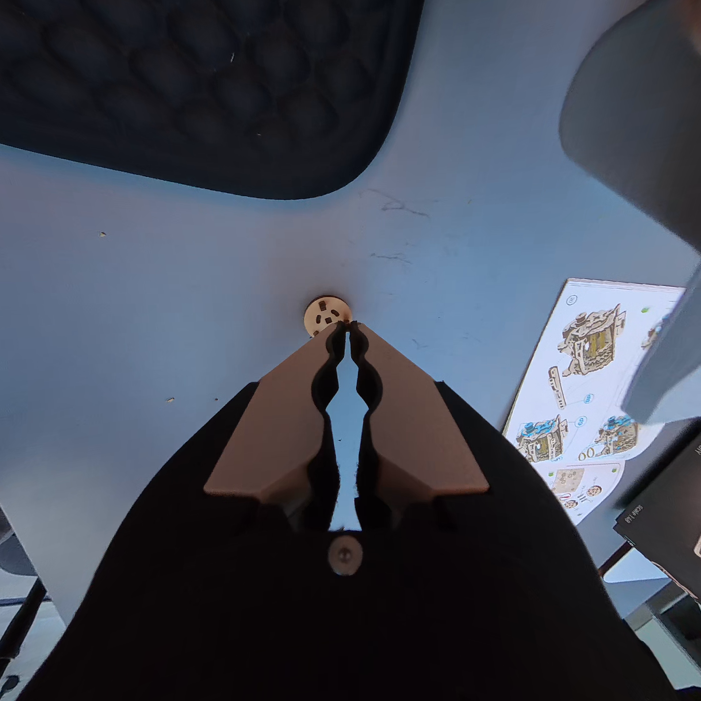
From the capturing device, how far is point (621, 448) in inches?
9.71

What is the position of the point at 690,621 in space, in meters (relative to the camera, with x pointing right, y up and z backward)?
(3.510, -2.794, -3.035)

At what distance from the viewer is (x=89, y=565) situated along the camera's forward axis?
0.737 ft

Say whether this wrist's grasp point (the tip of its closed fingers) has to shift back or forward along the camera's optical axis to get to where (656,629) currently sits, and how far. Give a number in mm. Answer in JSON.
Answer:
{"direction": "forward", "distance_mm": 2965}

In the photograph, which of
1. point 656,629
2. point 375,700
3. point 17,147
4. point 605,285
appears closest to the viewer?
point 375,700

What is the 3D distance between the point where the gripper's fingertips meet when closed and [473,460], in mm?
97

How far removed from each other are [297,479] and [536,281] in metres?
0.169

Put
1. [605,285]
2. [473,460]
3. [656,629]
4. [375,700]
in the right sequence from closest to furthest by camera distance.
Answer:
1. [375,700]
2. [473,460]
3. [605,285]
4. [656,629]

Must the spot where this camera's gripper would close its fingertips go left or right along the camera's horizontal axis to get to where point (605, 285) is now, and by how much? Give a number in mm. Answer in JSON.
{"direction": "right", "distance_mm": 153}

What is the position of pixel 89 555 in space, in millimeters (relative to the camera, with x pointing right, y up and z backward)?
(-195, -154, -220)

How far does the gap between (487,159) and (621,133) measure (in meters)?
0.092

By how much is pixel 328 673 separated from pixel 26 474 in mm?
239

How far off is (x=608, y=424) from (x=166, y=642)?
297 millimetres

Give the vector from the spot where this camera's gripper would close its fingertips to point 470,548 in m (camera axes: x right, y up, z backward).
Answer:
(0.022, -0.047, 0.102)

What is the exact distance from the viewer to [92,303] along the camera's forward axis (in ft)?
0.451

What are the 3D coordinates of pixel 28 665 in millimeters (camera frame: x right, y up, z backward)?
(-1791, -1752, -1636)

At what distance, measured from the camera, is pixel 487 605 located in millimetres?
45

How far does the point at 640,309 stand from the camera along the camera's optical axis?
0.187 metres

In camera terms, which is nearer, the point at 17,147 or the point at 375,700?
the point at 375,700

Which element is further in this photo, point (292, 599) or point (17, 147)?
point (17, 147)

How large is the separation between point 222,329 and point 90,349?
65 millimetres

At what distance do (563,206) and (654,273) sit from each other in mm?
83

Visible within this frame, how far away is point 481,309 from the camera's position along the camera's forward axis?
171mm

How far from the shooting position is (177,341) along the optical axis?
0.153 m

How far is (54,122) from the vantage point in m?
0.093

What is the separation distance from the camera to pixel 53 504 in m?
0.191

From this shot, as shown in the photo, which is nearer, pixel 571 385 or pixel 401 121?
pixel 401 121
